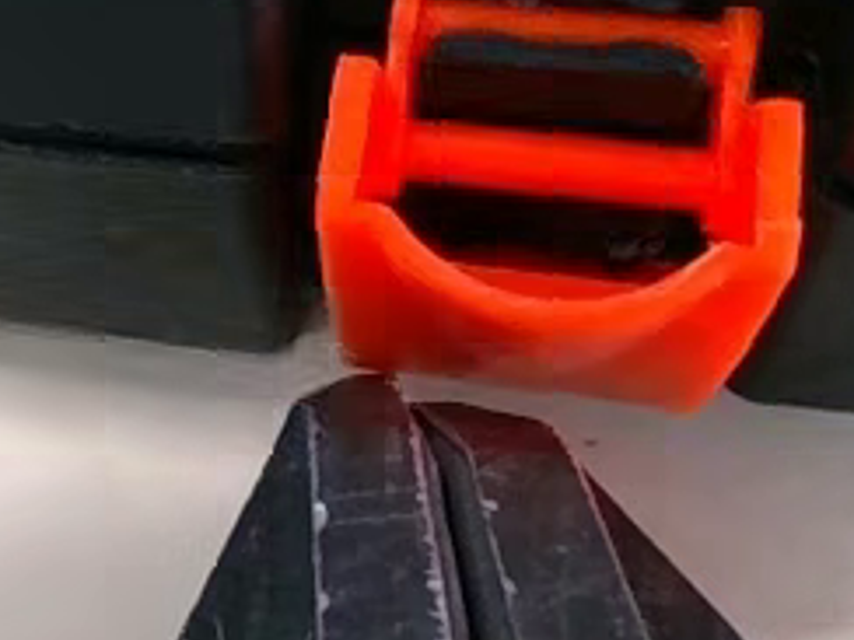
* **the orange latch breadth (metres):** 0.028
